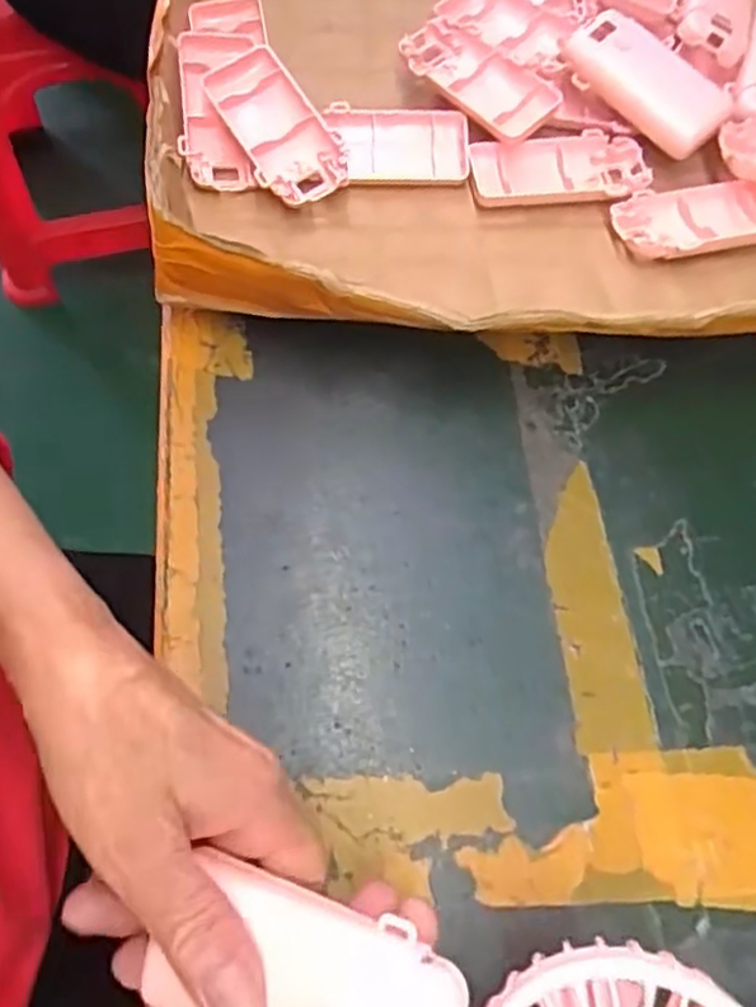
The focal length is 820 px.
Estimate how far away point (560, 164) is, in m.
0.448
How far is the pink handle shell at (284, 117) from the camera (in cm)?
45.2
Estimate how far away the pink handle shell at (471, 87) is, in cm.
47.2
